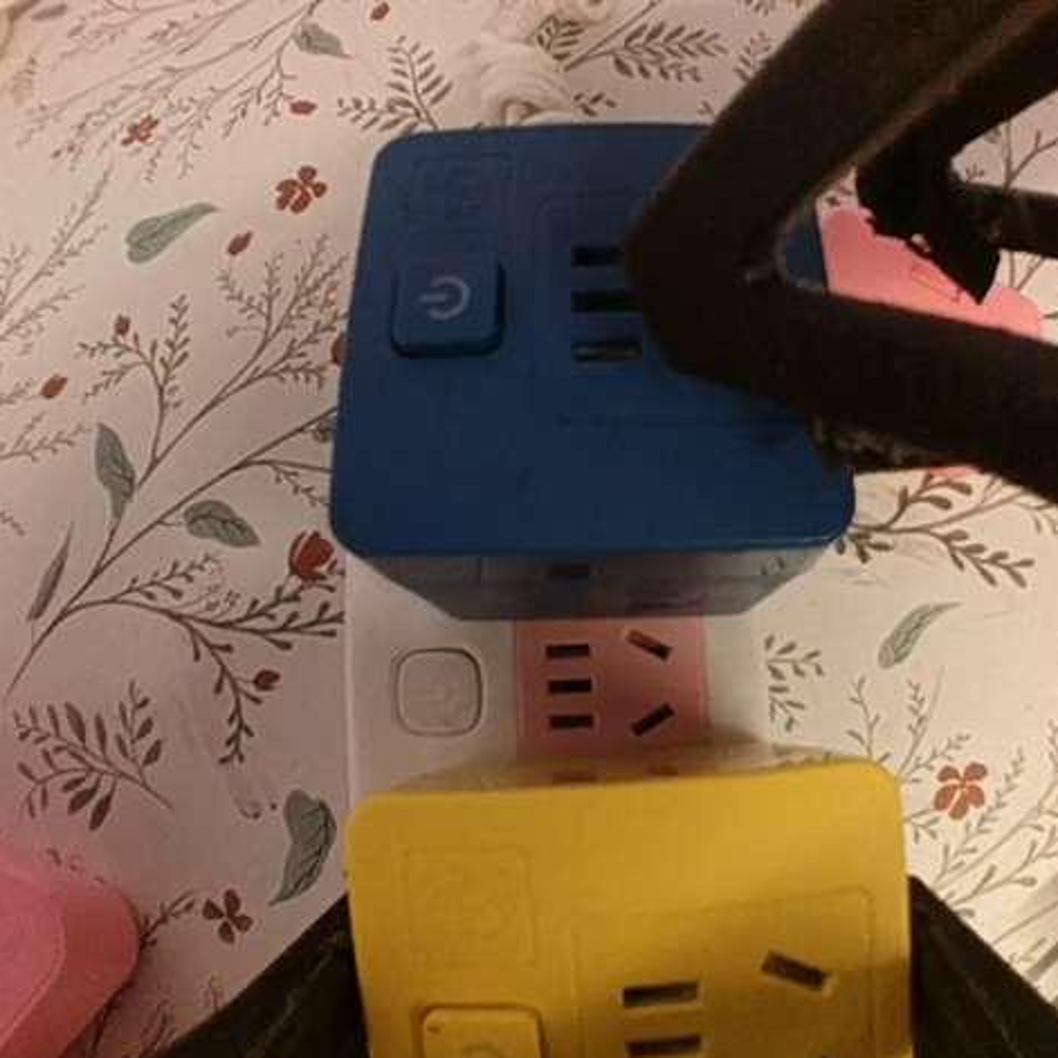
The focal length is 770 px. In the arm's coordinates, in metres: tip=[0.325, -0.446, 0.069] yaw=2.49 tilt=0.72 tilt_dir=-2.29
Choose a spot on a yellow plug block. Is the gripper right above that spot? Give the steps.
Yellow plug block: at (690, 910)
Going straight down, the gripper lands at: (638, 916)
Gap right in the image ≈ 0.004 m
Gap up in the image ≈ 0.007 m
Image right, in the arm's axes = (cos(yaw), sin(yaw)) = (cos(2.49), sin(2.49)) = (-0.795, 0.606)
Image up, in the arm's axes = (-sin(yaw), cos(yaw)) = (-0.606, -0.795)
Move = gap right × image right + gap up × image up = 0.004 × (-0.795, 0.606) + 0.007 × (-0.606, -0.795) = (-0.007, -0.003) m
Target = tip + move = (0.325, -0.446) + (-0.007, -0.003) = (0.318, -0.449) m
Length of the move = √((-0.007)² + (-0.003)²) = 0.008 m
Lined up (within 0.02 m)? 0.008 < 0.02, so yes
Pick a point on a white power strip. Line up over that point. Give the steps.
White power strip: at (434, 695)
Going straight down, the gripper lands at: (638, 916)
Gap right in the image ≈ -0.034 m
Gap up in the image ≈ 0.032 m
Image right, in the arm's axes = (cos(yaw), sin(yaw)) = (cos(2.49), sin(2.49)) = (-0.795, 0.606)
Image up, in the arm's axes = (-sin(yaw), cos(yaw)) = (-0.606, -0.795)
Move = gap right × image right + gap up × image up = -0.034 × (-0.795, 0.606) + 0.032 × (-0.606, -0.795) = (0.008, -0.046) m
Target = tip + move = (0.325, -0.446) + (0.008, -0.046) = (0.333, -0.492) m
Length of the move = √(0.008² + (-0.046)²) = 0.047 m
Lined up to begin with (within 0.02 m)? 0.047 ≥ 0.02, so no
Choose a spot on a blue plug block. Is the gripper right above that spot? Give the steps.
Blue plug block: at (531, 470)
Going straight down, the gripper lands at: (638, 916)
Gap right in the image ≈ -0.012 m
Gap up in the image ≈ 0.052 m
Image right, in the arm's axes = (cos(yaw), sin(yaw)) = (cos(2.49), sin(2.49)) = (-0.795, 0.606)
Image up, in the arm's axes = (-sin(yaw), cos(yaw)) = (-0.606, -0.795)
Move = gap right × image right + gap up × image up = -0.012 × (-0.795, 0.606) + 0.052 × (-0.606, -0.795) = (-0.022, -0.049) m
Target = tip + move = (0.325, -0.446) + (-0.022, -0.049) = (0.303, -0.495) m
Length of the move = √((-0.022)² + (-0.049)²) = 0.054 m
Lined up (within 0.02 m)? 0.054 ≥ 0.02, so no
